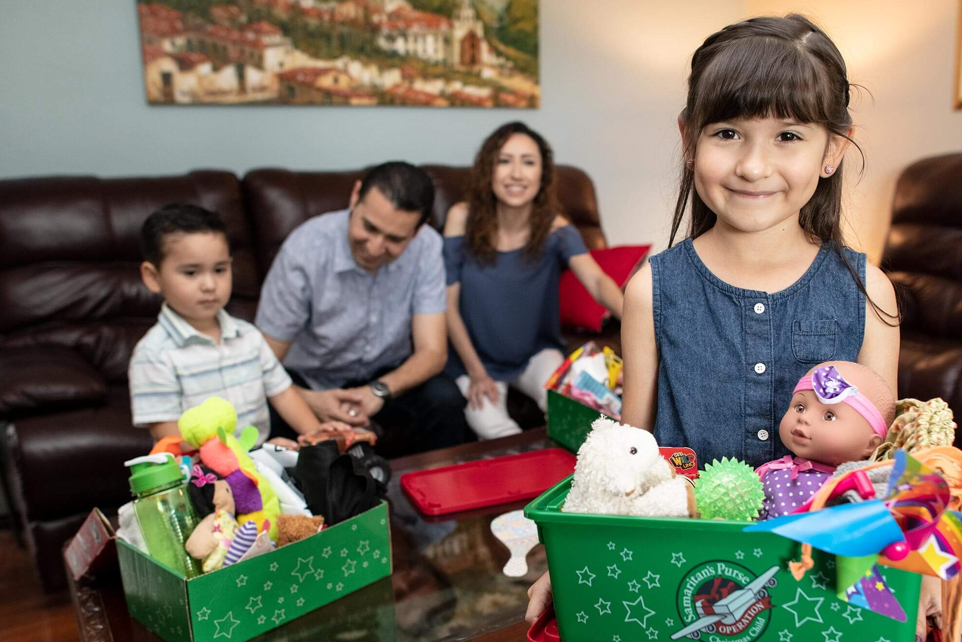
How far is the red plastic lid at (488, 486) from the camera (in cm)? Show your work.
Edges: (403, 492), (576, 461)
Physical span ~ 36.1 cm
Span in pixels = sqrt((576 - 403)**2 + (492 - 461)**2) = 176 px
Focal length ~ 820 px
Depth = focal length * physical span / span in pixels = 820 * 36.1 / 176 = 168.2 cm
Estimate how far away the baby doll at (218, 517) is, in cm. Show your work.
Edges: (203, 465), (203, 572)
Physical span ~ 15.6 cm
Span in pixels = 572 - 465 = 107 px
Depth = focal length * physical span / span in pixels = 820 * 15.6 / 107 = 119.6 cm
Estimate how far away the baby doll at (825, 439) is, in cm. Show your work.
Edges: (840, 361), (765, 520)
Physical span ~ 17.6 cm
Span in pixels = sqrt((840 - 765)**2 + (520 - 361)**2) = 176 px
Depth = focal length * physical span / span in pixels = 820 * 17.6 / 176 = 82.0 cm
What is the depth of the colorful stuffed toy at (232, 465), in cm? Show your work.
Edges: (189, 408), (276, 537)
Physical span ~ 23.9 cm
Span in pixels = sqrt((276 - 189)**2 + (537 - 408)**2) = 156 px
Depth = focal length * physical span / span in pixels = 820 * 23.9 / 156 = 125.6 cm
